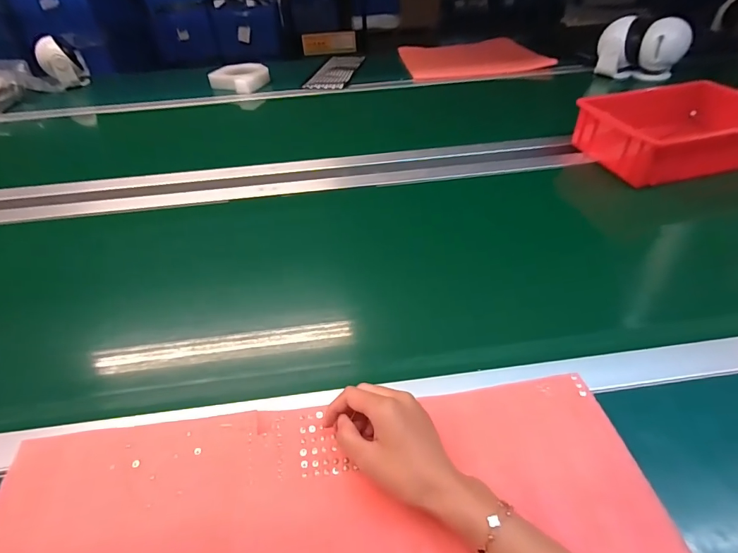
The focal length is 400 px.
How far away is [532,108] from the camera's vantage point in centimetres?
129.8

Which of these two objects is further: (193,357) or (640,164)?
(640,164)

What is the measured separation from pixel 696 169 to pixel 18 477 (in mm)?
954

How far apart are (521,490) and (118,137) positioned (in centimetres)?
161.9

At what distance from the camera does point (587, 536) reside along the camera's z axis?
295mm

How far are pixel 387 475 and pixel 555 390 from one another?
0.189m

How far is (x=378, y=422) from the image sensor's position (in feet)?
1.002

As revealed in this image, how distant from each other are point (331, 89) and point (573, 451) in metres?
1.055

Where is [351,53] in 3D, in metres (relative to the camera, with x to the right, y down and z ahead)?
(-0.112, -1.445, 2.557)

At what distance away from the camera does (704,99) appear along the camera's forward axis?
0.771m

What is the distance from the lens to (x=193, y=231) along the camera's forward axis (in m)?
0.928

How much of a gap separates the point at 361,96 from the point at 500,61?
21.24 inches

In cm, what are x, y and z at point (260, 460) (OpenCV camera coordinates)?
(-9.4, 16.0, 34.4)

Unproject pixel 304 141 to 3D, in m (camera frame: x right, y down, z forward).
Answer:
(-0.266, -0.556, 1.625)

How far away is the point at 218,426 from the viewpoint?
0.364 m

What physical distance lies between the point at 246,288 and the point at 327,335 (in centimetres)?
63.3

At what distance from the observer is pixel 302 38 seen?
246.8cm

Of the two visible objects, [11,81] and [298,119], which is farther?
[298,119]

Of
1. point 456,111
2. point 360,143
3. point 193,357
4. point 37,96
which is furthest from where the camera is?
point 360,143

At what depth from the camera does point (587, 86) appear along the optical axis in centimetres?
114.4

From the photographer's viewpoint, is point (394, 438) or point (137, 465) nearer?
point (394, 438)

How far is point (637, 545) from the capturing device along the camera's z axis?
28.8cm

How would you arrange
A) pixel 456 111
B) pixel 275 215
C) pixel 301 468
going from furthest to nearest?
pixel 456 111, pixel 275 215, pixel 301 468
